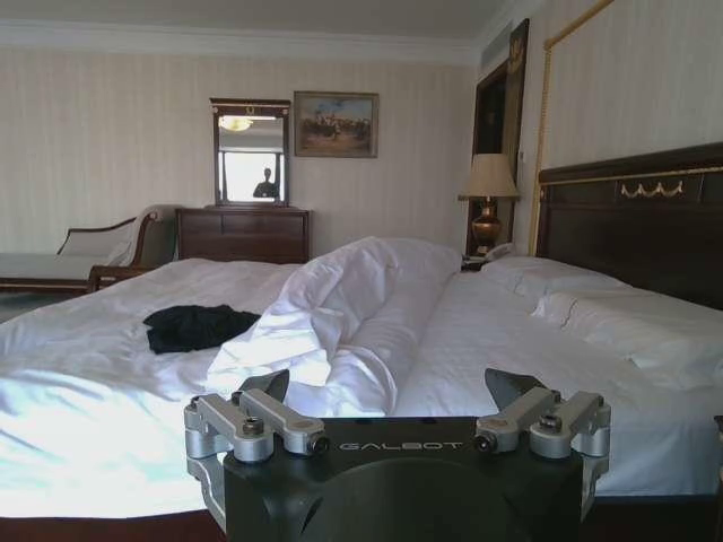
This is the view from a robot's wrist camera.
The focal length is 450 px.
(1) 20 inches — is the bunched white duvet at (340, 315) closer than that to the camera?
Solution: no
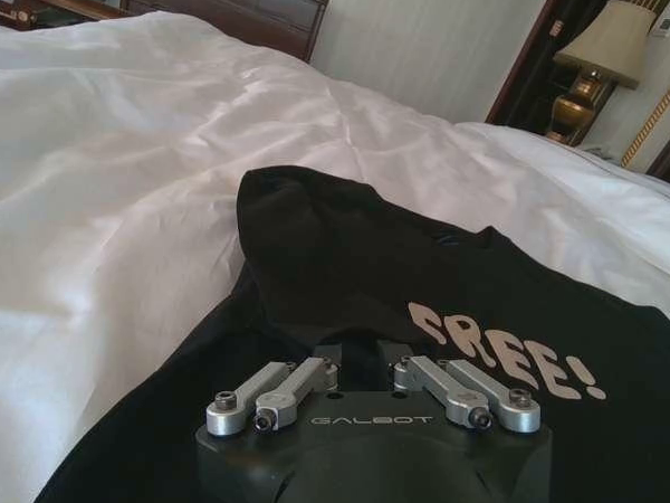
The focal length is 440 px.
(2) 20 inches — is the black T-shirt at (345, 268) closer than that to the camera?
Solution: yes
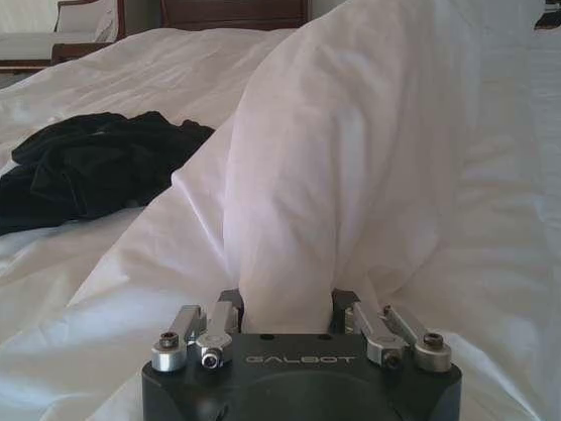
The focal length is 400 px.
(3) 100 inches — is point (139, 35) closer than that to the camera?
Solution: yes
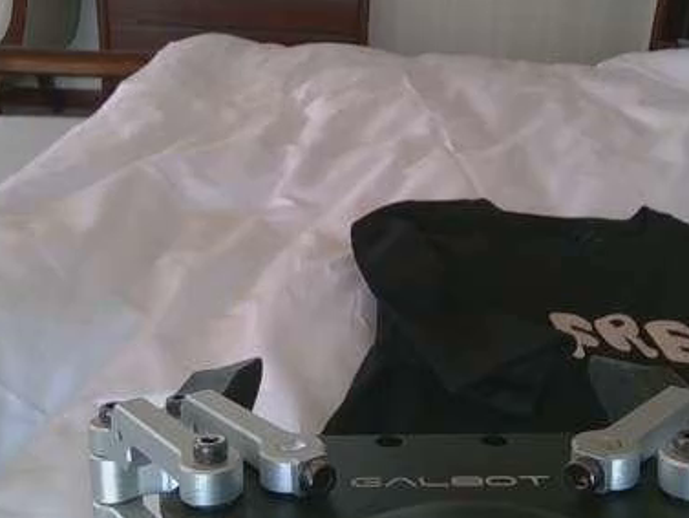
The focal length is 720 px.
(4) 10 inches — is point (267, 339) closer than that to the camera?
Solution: no
